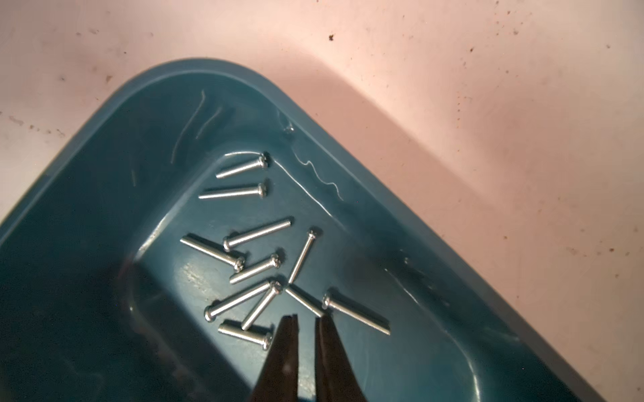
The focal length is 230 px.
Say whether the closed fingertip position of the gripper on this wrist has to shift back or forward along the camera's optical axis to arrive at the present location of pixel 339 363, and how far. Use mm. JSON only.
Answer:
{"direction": "back", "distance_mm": 28}

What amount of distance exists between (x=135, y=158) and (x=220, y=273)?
3.04 inches

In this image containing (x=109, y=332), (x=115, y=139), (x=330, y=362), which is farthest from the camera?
(x=109, y=332)

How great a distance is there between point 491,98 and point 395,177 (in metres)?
0.078

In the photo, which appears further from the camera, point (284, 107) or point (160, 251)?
point (160, 251)

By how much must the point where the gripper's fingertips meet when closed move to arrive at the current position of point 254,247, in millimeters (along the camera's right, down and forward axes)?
(-37, -23, 49)

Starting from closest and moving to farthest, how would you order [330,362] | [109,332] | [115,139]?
[330,362] < [115,139] < [109,332]

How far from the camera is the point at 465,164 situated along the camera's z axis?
143 mm

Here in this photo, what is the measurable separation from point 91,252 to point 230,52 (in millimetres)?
143

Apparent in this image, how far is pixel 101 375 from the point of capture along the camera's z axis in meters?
0.116

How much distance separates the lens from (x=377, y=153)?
0.146 metres

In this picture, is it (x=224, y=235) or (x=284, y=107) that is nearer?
(x=284, y=107)

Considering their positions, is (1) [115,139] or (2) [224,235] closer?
(1) [115,139]

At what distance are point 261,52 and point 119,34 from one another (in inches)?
4.03

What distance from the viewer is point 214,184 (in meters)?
0.148

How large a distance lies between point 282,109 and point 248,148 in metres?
0.070

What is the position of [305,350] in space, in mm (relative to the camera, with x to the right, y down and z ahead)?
(-4, 87, 140)

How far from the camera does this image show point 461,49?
14.6 cm

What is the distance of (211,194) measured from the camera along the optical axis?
147mm

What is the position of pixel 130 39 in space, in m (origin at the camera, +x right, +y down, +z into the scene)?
(-0.127, -0.105, 0.158)

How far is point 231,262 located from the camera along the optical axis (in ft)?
0.475

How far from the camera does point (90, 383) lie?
0.365ft

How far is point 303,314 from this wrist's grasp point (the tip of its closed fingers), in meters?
0.049

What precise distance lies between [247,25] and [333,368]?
18.7cm

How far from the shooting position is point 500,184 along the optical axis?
0.463 ft

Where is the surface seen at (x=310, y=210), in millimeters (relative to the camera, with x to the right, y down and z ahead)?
(-1, 6, 143)

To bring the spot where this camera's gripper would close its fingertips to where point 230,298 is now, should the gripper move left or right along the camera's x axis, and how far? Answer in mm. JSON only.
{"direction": "left", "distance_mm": 52}
